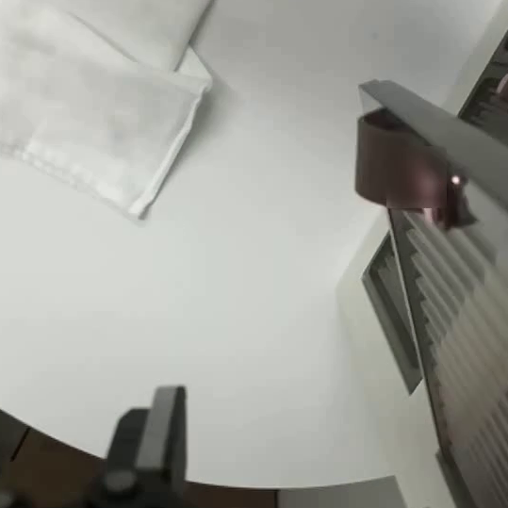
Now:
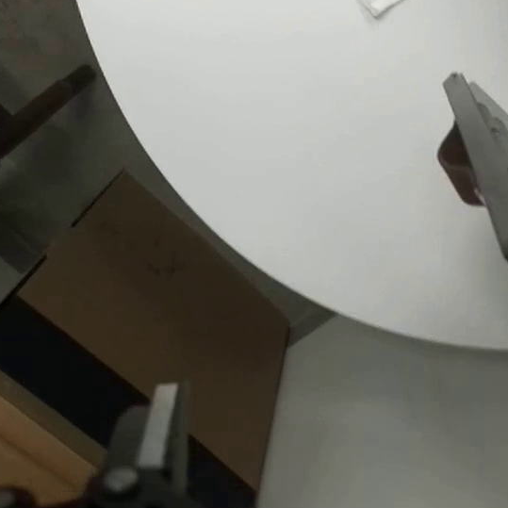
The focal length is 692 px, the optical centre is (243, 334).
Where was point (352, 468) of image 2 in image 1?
out of view
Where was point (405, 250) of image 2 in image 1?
[279, 405]
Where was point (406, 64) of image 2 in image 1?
[191, 246]
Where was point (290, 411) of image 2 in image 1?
out of view
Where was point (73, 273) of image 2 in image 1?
hidden
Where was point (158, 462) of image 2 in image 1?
on the gripper
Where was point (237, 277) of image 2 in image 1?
hidden
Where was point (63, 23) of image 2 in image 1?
out of view
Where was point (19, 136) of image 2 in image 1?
out of view
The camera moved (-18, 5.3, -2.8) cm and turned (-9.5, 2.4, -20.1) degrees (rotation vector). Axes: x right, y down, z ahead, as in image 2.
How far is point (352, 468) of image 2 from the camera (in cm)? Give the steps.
Same point in image 1: out of view, so can't triangulate
Depth by eye ≈ 113.0 cm
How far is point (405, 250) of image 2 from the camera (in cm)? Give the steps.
Same point in image 1: (279, 405)
Lens distortion: small
Corrected for the turn = (279, 405) rotated by (9.5, -2.4, 20.1) degrees = (244, 295)
Shift in x = 244 - 405 = -161 px
Pixels from centre = 244 - 243 = 1 px
Depth = (focal length · move right - pixels from centre · move ahead) / shift = (692 · (-18) - 1 · (-2.8)) / (-161) = (-12456 - (-2.8)) / (-161) = -12453.2 / (-161) = 77.3 cm
